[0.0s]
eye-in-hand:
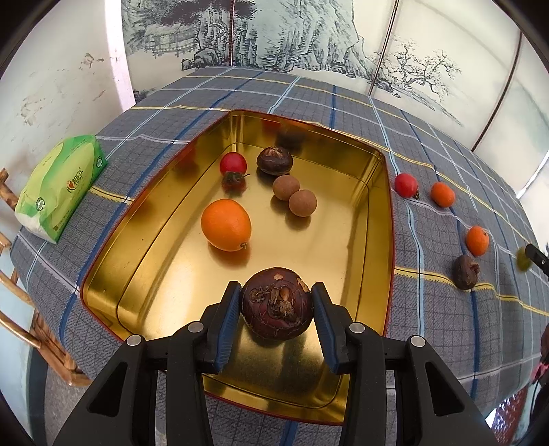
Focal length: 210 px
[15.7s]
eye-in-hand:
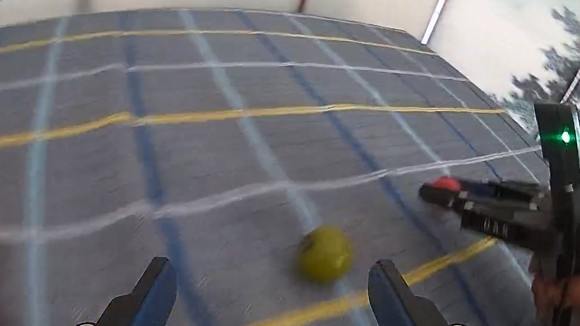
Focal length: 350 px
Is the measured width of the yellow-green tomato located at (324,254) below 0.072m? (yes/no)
Yes.
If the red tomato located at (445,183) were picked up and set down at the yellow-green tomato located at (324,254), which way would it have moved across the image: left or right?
Left.
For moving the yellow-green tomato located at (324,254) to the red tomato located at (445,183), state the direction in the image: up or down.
Up.
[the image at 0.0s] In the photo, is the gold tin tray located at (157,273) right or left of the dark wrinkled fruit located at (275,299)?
Left.
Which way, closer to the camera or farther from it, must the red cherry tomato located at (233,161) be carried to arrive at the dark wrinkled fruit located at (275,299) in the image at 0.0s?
Closer.
